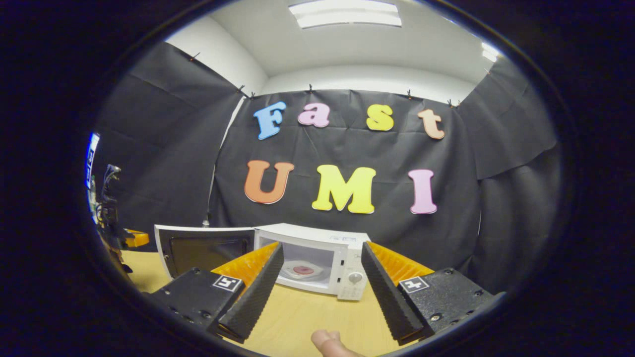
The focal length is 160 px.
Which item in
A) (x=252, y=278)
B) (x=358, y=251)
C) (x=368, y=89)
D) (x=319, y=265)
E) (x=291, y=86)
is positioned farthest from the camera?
(x=291, y=86)

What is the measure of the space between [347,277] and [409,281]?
1.384 feet

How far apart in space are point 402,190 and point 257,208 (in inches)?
35.46

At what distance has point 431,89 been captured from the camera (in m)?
1.19

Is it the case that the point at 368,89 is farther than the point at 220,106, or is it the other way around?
the point at 368,89

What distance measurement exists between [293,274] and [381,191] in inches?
27.27

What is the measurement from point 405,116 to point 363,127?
0.37 m

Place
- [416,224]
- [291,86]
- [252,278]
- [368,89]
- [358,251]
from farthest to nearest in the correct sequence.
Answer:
[291,86] > [368,89] > [416,224] > [358,251] > [252,278]

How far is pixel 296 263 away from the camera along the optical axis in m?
0.63

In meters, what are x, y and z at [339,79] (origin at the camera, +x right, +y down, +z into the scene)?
(0.259, -1.478, 1.586)

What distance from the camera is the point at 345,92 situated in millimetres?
1067

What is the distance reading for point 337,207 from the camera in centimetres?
90.0

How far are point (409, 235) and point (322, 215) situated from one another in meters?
0.55

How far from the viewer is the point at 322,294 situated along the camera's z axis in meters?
0.44

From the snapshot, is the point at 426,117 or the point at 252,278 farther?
the point at 426,117

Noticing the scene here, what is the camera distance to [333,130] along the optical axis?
101.4cm

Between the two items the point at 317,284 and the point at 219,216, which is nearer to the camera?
the point at 317,284

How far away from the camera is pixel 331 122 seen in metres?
1.03

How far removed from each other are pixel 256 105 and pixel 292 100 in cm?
33.3

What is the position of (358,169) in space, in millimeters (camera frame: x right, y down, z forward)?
(243, -86, 934)

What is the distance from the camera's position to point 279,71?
1.95 m

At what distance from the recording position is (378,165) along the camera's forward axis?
0.93 m

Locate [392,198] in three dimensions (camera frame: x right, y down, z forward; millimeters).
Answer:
(432, 106, 859)
